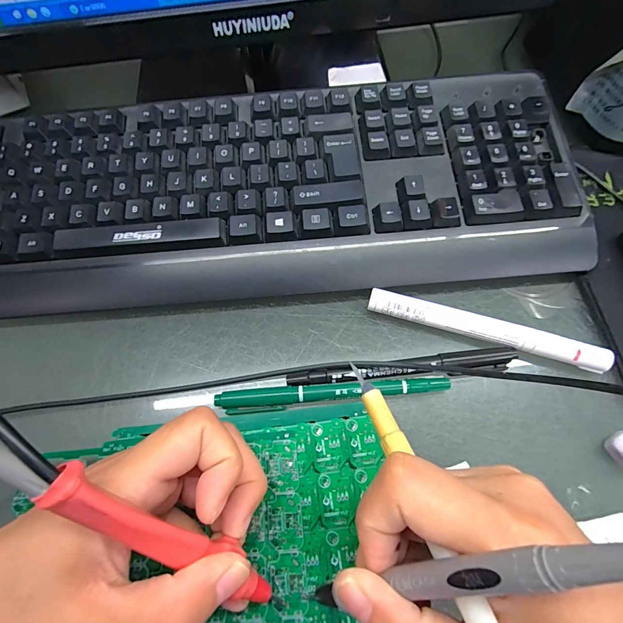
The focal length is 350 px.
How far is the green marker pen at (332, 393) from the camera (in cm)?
21.3
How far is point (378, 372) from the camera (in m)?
0.210
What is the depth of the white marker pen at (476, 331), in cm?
22.3
